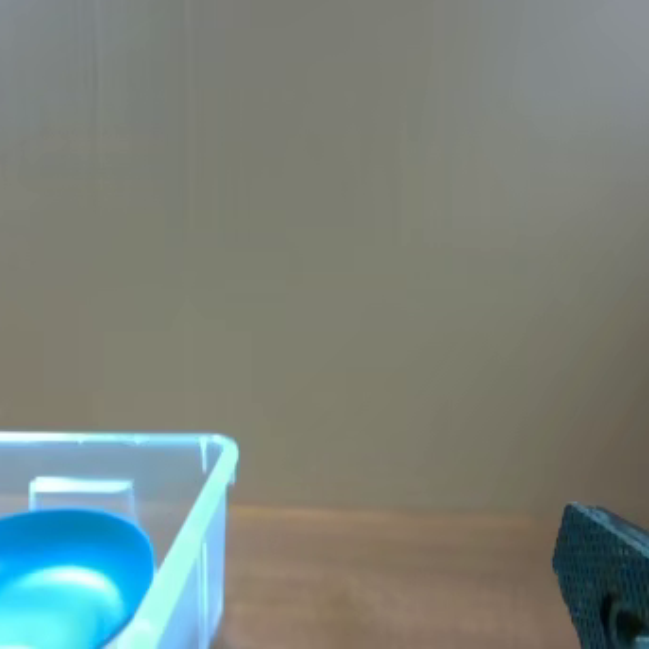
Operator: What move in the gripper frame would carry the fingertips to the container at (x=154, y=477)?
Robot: Move the gripper 10.4 cm left, 25.9 cm down and 31.9 cm forward.
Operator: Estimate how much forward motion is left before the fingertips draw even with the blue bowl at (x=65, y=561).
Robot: Approx. 27.8 cm.
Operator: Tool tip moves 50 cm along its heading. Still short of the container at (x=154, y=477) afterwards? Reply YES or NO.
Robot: NO
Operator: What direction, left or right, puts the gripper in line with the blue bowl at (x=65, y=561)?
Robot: From what I can see, left.
